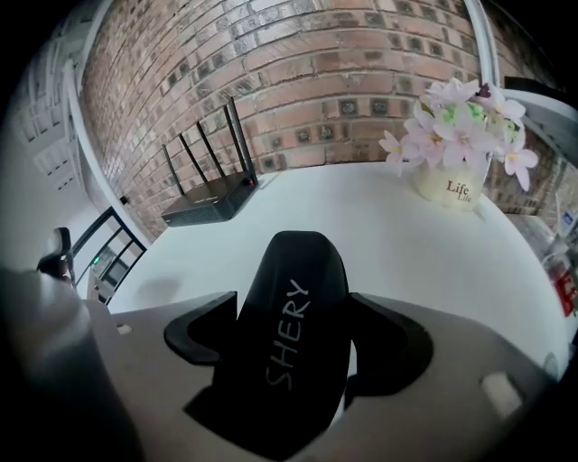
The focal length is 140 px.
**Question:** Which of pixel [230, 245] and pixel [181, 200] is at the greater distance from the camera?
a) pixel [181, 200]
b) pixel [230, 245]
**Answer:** a) pixel [181, 200]

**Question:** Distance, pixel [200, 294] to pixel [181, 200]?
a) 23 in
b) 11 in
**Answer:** b) 11 in

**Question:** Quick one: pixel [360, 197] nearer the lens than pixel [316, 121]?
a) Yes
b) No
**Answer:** a) Yes

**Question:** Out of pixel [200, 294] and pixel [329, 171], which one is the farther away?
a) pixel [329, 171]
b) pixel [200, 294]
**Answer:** a) pixel [329, 171]

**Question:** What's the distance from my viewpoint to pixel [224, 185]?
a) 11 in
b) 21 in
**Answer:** a) 11 in

